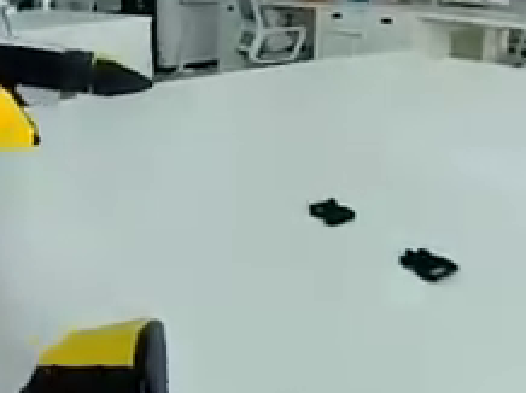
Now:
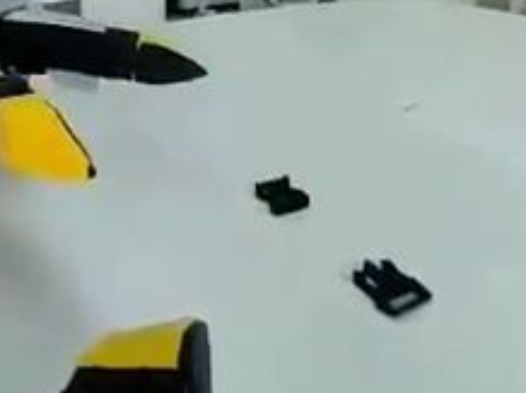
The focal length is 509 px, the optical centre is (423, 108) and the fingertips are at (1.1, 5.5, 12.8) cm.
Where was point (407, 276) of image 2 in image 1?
[444, 259]
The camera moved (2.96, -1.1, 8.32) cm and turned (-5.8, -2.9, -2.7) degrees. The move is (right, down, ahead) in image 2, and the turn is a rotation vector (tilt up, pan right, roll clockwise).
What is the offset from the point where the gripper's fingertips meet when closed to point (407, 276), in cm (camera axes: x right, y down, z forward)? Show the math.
In image 1: (444, 259)
Lens distortion: small
Without the rotation = (444, 259) rotated by (5.8, 2.9, 2.7) degrees = (463, 206)
Parallax in y = 206 − 276 = -70 px
Pixels from centre = 206 − 108 = 98 px
Depth = (focal length × move down − pixels from centre × move ahead) ÷ parallax = (509 × (-1.1) − 98 × 8.32) ÷ (-70) = (-559.9 − 815.36) ÷ (-70) = -1375.26 ÷ (-70) = 19.6 cm
Right of the camera ≈ -0.6 cm
Down from the camera ≈ 6.8 cm
From the fingertips = (right, down, depth) − fingertips = (-0.6, 6.8, 19.6) − (1.1, 5.5, 12.8) = (-1.7, 1.3, 6.8) cm
Would the fingertips close on that exact spot? no
